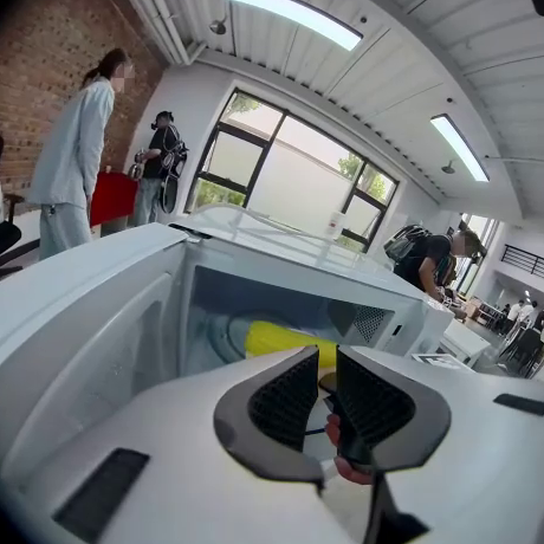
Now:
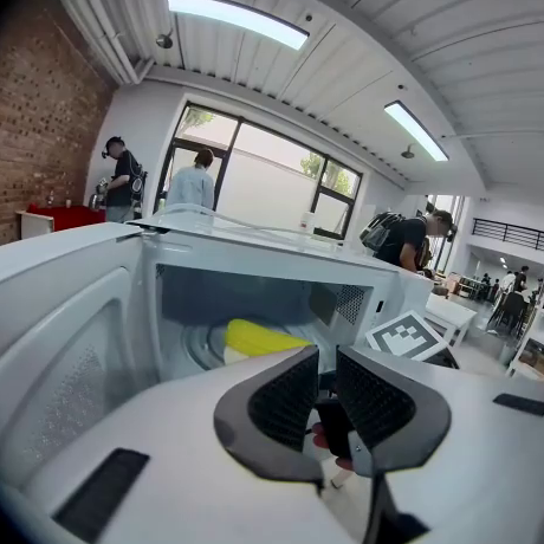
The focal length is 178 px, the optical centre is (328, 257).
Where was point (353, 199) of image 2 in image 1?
[385, 205]
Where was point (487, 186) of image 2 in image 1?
[524, 214]
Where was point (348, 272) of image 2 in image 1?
[372, 295]
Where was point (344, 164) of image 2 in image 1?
[382, 170]
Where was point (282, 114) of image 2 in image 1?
[326, 112]
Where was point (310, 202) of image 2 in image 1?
[342, 203]
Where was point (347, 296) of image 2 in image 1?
[366, 313]
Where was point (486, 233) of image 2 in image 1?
[515, 262]
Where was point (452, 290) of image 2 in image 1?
[470, 315]
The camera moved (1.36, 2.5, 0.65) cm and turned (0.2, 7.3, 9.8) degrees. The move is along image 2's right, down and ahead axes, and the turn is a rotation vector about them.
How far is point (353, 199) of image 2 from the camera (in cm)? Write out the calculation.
Match in image 1: (385, 205)
Lens distortion: small
Without the rotation = (385, 205) rotated by (-0.2, -7.3, -9.8) degrees = (352, 200)
Disparity in x = 352 - 353 = -1 px, too small to triangulate
Depth ~ 373.8 cm
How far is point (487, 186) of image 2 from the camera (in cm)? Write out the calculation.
Match in image 1: (524, 214)
Lens distortion: too large to triangulate
Depth ~ 246.5 cm
